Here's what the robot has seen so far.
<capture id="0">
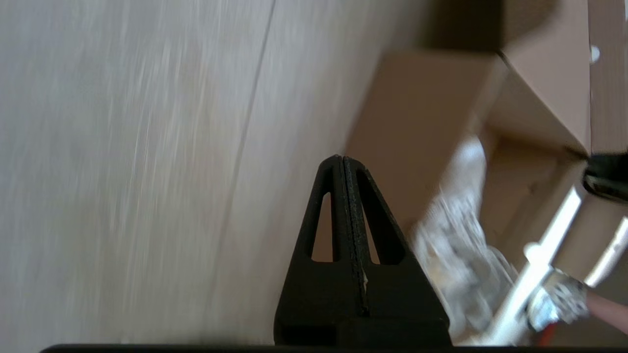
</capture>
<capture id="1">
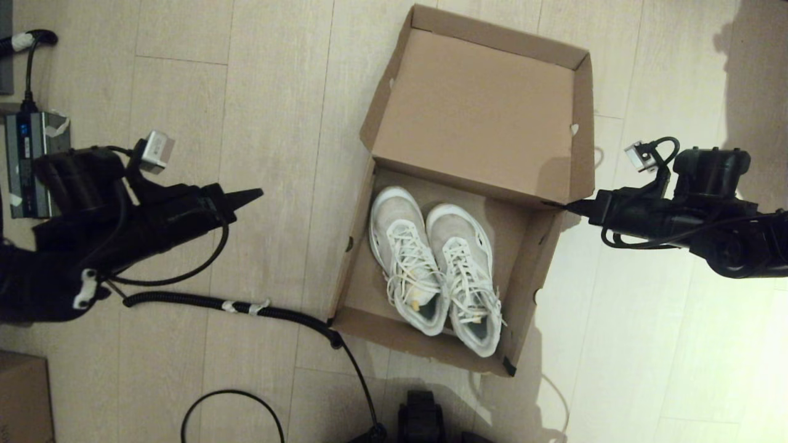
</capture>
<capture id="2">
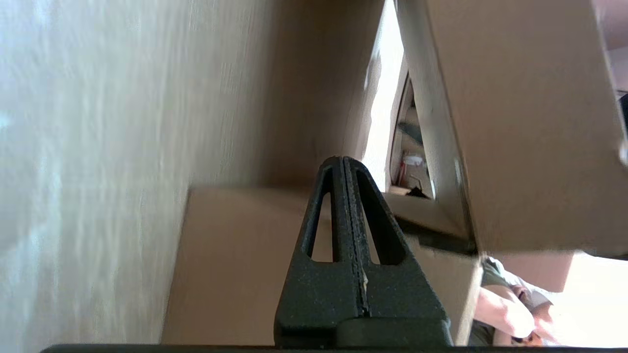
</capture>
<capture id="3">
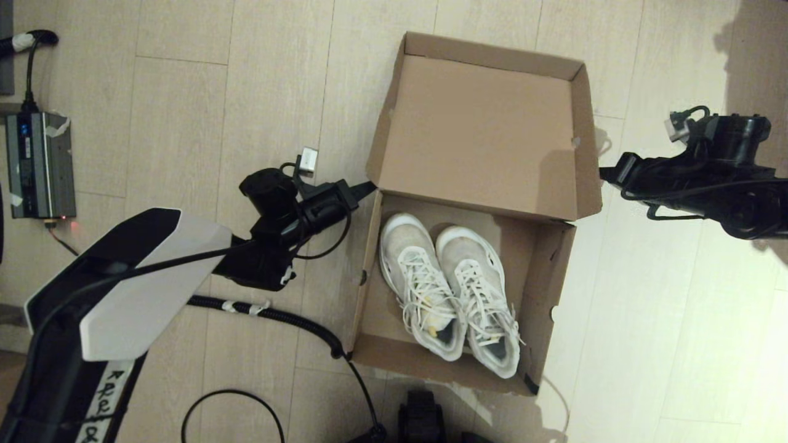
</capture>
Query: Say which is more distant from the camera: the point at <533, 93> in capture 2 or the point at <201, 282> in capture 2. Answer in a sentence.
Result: It's the point at <201, 282> in capture 2.
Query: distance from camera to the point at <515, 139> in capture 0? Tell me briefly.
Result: Looks like 18.8 inches.
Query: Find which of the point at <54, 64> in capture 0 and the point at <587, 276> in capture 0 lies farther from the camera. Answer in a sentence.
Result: The farther one is the point at <587, 276> in capture 0.
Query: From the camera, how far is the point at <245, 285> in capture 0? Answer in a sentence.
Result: I'd estimate 13.6 inches.
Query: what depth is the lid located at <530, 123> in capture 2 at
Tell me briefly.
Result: Estimated at 5.7 inches.
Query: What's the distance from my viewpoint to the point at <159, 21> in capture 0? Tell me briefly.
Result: 8.1 inches, roughly.
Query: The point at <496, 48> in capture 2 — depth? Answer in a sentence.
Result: I'd estimate 5.8 inches.
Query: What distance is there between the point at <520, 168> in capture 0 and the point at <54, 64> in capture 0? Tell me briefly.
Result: roughly 21.9 inches
